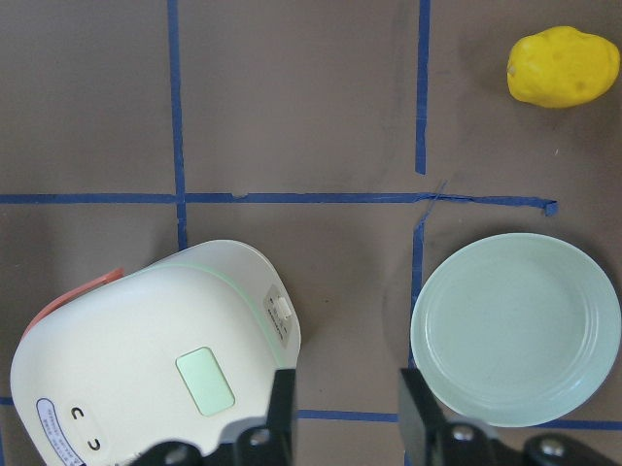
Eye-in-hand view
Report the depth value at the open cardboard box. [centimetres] Can't see any open cardboard box
Measure how far the small white latch seen at (x=281, y=312) and the spot at pixel (x=210, y=410) are from each other. [centimetres] 11.0
What is the true 3D distance from the spot at pixel (x=334, y=40) to the spot at pixel (x=493, y=317)? [centimetres] 31.1
